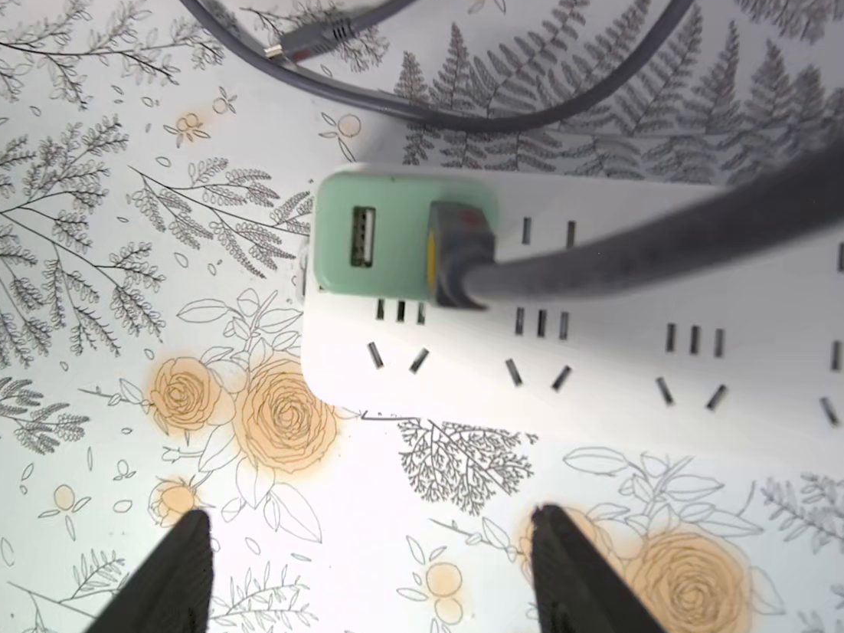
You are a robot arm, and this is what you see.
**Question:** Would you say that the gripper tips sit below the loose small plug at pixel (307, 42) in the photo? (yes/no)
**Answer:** Yes.

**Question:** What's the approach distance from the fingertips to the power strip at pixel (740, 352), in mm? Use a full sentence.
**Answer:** Along the tool axis, the power strip at pixel (740, 352) sits beyond the tool tip by 55 millimetres.

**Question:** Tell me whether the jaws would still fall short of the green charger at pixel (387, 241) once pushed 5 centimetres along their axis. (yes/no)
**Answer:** Yes.

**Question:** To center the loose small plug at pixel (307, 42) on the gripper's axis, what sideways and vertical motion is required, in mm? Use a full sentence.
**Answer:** To center the loose small plug at pixel (307, 42) on the tool axis, the gripper moves 23 millimetres left and 66 millimetres up.

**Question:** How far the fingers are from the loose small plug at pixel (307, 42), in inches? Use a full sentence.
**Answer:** From the fingertips, the distance to the loose small plug at pixel (307, 42) comes to 6 inches.

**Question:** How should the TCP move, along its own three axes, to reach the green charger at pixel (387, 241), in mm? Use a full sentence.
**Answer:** Using the gripper's own axes, the move from the fingertips to the green charger at pixel (387, 241) is 5 millimetres right, 21 millimetres up and 73 millimetres forward.

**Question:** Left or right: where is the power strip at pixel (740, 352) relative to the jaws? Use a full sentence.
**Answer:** The power strip at pixel (740, 352) lies to the gripper's right.

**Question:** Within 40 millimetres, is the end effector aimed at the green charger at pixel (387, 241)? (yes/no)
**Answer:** Yes.

